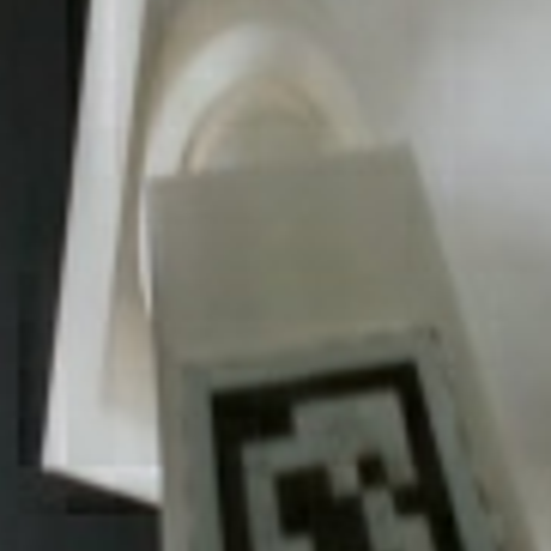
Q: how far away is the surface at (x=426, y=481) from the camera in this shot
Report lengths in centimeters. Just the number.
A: 8.3
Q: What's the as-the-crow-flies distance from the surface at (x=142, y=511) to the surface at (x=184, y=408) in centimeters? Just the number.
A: 8.4
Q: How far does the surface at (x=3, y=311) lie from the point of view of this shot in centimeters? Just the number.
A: 16.1
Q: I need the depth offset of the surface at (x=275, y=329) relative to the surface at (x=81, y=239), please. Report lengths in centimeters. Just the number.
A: -3.6
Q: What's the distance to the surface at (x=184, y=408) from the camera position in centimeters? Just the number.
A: 8.9
